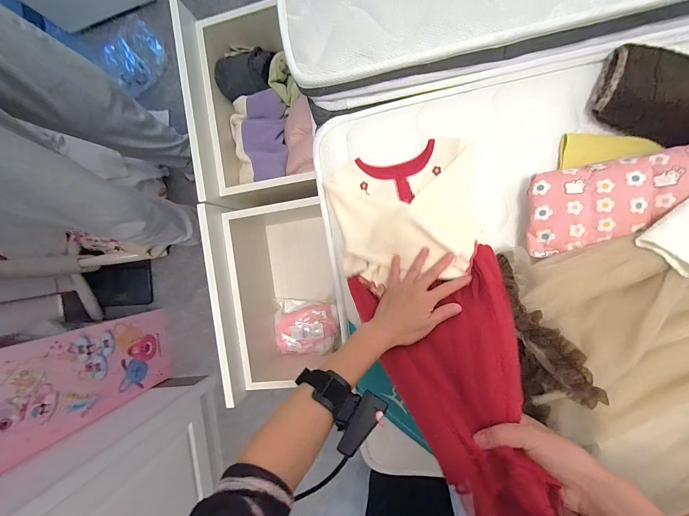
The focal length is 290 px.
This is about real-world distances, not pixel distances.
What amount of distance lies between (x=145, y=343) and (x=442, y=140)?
115.1 centimetres

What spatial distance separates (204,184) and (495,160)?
61.2 centimetres

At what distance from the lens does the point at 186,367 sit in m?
1.106

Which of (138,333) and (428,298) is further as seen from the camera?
(138,333)

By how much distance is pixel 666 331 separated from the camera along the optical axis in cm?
34.7

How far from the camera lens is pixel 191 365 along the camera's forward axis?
3.621 ft

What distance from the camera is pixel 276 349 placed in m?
0.890

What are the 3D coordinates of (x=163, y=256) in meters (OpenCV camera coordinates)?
(-0.678, -0.007, 1.083)

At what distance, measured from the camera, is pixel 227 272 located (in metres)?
0.711

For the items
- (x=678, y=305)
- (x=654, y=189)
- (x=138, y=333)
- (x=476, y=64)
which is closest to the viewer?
(x=678, y=305)

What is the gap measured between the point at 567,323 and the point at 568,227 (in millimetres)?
134

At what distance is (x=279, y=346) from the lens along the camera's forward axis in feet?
2.878

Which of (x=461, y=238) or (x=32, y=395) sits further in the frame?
(x=32, y=395)

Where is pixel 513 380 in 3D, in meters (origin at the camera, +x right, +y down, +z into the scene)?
(0.186, 0.135, 0.320)

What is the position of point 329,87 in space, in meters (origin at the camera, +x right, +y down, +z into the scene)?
(-0.025, -0.281, 0.478)

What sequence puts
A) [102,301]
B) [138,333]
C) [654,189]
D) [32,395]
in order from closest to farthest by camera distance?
[654,189] → [32,395] → [138,333] → [102,301]

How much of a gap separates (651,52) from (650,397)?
1.544ft

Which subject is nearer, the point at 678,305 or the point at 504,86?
the point at 678,305

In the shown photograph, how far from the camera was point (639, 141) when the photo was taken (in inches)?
16.84

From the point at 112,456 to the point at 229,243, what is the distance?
58.2 cm

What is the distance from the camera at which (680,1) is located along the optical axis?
15.53 inches

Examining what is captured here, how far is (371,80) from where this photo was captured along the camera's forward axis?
476mm

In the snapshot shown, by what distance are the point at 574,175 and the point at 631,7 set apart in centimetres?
23.7
